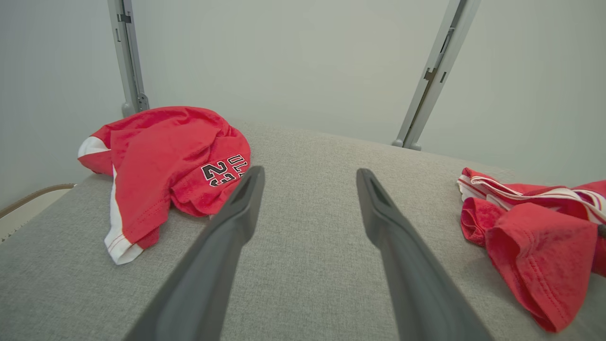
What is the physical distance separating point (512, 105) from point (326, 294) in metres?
0.93

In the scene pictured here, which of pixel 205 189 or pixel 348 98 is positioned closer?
pixel 205 189

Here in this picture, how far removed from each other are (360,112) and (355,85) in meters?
0.10

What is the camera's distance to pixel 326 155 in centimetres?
39.0

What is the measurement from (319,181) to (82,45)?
0.68 m

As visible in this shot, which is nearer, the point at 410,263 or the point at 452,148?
the point at 410,263

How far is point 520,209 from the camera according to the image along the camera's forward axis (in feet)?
0.72

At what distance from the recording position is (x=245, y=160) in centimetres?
31.9

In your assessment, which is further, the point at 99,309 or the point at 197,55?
the point at 197,55

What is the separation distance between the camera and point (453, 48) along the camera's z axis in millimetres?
692

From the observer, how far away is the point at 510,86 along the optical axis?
0.72m

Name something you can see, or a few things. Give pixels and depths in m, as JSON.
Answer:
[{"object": "garment", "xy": [530, 227], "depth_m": 0.201}]

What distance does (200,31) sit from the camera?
0.72m

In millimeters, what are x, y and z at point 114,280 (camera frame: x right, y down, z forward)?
(-153, 96, 181)

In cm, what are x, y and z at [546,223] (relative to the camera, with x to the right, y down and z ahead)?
(22.6, 5.6, 20.2)

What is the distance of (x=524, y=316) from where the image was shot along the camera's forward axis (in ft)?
0.66

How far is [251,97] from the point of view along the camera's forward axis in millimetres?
818

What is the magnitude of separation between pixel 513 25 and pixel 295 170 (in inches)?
31.99
